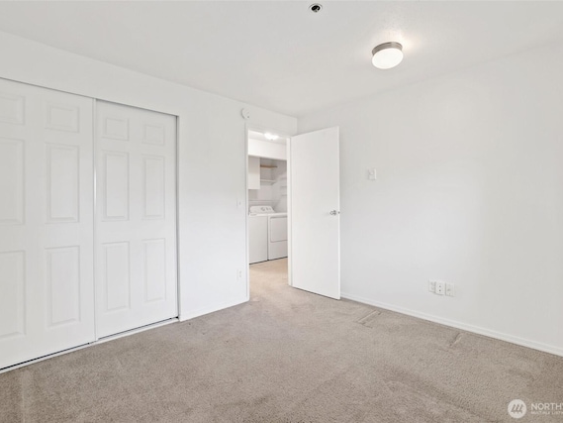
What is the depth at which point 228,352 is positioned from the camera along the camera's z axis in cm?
226

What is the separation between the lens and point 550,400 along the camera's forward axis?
1679 mm

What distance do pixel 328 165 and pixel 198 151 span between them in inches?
58.9

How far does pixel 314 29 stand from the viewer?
6.43 feet

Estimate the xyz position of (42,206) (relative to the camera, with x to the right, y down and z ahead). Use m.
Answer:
(-1.74, -0.04, 2.15)

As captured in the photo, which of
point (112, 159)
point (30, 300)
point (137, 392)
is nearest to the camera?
point (137, 392)

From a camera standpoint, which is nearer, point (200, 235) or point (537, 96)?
point (537, 96)

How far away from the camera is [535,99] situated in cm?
225

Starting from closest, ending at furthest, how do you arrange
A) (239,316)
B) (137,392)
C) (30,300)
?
1. (137,392)
2. (30,300)
3. (239,316)

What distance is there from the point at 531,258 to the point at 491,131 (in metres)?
1.06

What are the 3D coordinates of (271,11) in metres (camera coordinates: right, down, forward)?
(-0.06, -1.20, 1.78)

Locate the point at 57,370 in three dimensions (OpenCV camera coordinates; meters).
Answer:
(-1.52, 1.08, 2.01)

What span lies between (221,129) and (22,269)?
2.07 metres

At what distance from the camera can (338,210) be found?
3.45m

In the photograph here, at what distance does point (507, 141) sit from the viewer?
2.38 m

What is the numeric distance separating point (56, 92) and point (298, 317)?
2769mm

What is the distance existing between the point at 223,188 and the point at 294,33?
1709mm

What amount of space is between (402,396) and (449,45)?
2409 mm

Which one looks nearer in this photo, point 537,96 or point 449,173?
point 537,96

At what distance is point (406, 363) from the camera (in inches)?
81.6

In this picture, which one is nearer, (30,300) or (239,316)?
(30,300)

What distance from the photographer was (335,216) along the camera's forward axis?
347 centimetres

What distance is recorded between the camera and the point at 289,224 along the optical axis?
13.3ft
